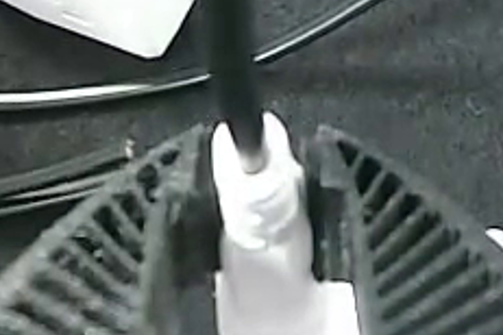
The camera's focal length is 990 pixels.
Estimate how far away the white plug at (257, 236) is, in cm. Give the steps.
Physical size ~ 1.1 cm
Opposite edges: (221, 242), (309, 229)
Apparent size = sqrt((309 - 221)**2 + (242 - 229)**2) = 89 px
Distance from the camera = focal length * physical size / apparent size = 990 * 1.1 / 89 = 12.2 cm
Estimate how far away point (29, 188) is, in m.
0.20
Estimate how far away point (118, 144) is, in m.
0.21
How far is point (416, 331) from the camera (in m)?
0.09
